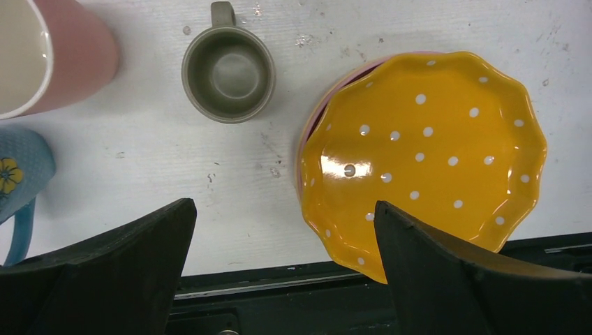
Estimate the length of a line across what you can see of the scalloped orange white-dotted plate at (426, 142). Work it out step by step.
Physical size ≈ 18.9 cm
Opposite edges: (302, 193), (539, 128)
Size in pixels = √((539 - 302)² + (193 - 128)²) = 246 px
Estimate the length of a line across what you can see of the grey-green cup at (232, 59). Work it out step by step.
Physical size ≈ 6.5 cm
Opposite edges: (187, 97), (258, 38)
Size in pixels = √((258 - 187)² + (97 - 38)²) = 92 px
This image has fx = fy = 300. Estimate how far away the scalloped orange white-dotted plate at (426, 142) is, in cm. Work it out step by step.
Depth = focal length × physical size / size in pixels = 300 × 18.9 / 246 = 23.0 cm
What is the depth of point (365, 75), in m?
0.240
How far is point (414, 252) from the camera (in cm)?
9.8
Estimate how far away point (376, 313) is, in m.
0.361
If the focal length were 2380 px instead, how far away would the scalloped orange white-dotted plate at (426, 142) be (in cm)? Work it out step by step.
Depth = focal length × physical size / size in pixels = 2380 × 18.9 / 246 = 182.9 cm
